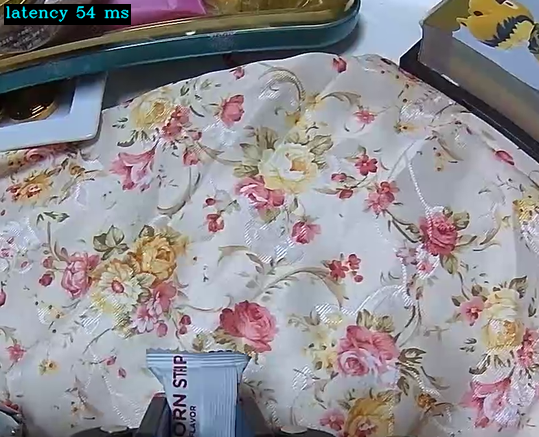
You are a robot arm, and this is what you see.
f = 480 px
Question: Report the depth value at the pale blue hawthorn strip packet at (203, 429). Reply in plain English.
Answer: Depth: 5.1 in.

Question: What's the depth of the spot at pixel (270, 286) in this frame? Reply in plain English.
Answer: The camera is 9.2 in from the spot at pixel (270, 286).

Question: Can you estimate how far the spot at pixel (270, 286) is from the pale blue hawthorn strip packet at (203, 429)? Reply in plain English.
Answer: It comes to 4.3 in.

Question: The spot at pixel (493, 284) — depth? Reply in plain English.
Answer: It's about 9.0 in away.

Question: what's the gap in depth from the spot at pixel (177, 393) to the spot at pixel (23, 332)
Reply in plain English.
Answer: Around 3.9 in, I think.

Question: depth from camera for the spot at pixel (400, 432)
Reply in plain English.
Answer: Estimated at 7.5 in.

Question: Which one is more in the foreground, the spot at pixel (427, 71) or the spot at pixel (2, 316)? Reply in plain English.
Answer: The spot at pixel (2, 316) sits closer.

